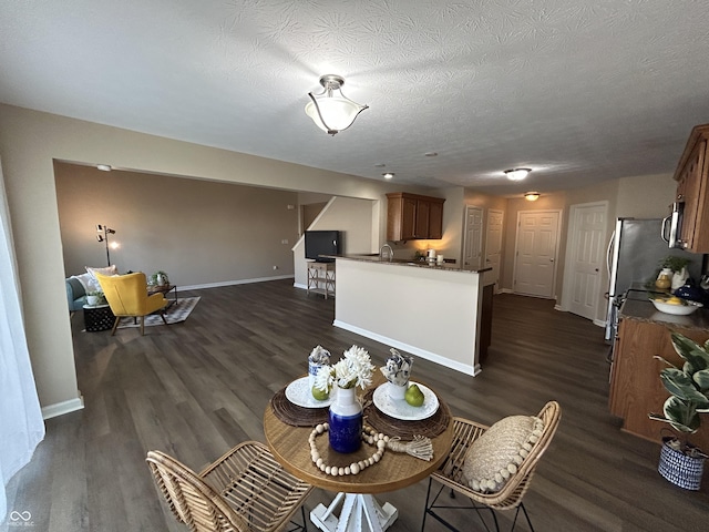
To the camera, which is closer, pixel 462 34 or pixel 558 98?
pixel 462 34

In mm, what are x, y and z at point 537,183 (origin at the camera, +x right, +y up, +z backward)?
(3226, 1452, -5133)

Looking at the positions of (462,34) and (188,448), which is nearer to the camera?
(462,34)

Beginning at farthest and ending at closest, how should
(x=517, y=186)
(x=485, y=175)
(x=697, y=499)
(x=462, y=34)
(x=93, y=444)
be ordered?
(x=517, y=186) > (x=485, y=175) > (x=93, y=444) > (x=697, y=499) > (x=462, y=34)

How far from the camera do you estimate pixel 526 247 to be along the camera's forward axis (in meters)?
6.91

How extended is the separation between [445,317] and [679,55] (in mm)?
2613

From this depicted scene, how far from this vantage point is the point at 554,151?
3.17 metres

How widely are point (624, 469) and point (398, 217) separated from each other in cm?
417

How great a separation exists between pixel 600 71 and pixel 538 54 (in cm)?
46

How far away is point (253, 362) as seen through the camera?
342cm

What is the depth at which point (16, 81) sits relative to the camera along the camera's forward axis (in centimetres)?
178

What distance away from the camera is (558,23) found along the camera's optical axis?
4.11ft

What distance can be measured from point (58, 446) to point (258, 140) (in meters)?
2.93

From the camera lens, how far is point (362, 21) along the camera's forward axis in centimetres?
127

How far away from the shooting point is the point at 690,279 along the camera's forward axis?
10.5 ft

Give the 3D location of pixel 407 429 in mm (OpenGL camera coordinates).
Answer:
(231, -718, -1281)

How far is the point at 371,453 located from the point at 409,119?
2310mm

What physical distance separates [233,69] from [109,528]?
8.34 ft

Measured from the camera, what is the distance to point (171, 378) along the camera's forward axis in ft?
10.0

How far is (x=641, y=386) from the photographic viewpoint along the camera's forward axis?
220cm

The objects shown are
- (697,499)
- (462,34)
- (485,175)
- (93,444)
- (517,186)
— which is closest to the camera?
(462,34)

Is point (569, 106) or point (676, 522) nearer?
point (676, 522)

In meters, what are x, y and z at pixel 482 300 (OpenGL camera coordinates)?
(1.42, -0.39, -3.23)
